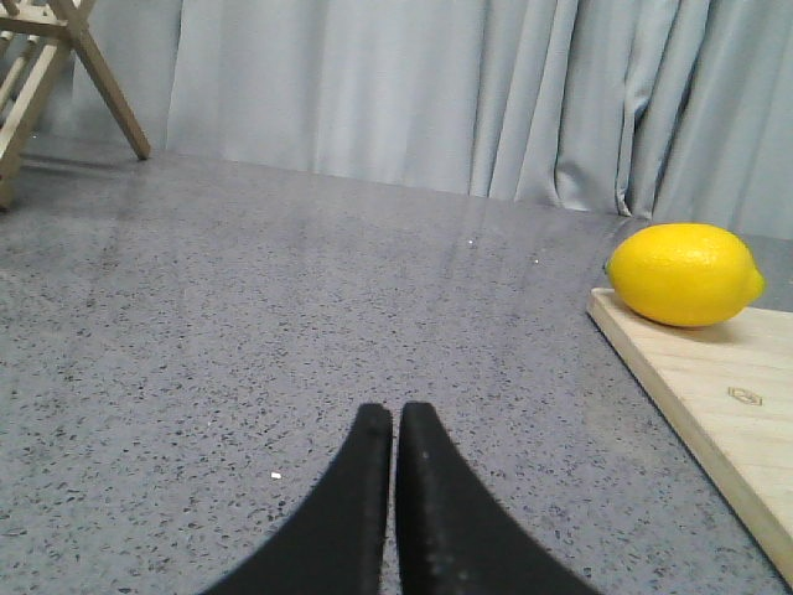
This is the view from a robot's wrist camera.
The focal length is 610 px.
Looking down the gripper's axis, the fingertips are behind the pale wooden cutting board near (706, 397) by 7 inches.
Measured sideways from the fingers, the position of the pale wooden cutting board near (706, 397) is 6 inches to the right.
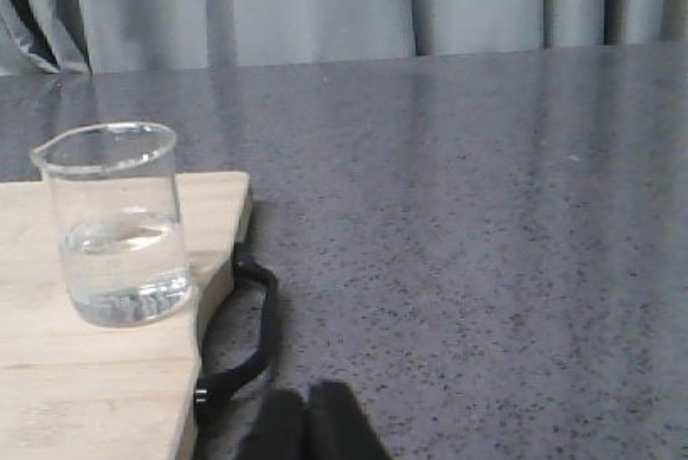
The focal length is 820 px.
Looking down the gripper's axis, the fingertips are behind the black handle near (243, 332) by 7 inches.
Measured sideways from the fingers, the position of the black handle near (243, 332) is 1 inch to the left.
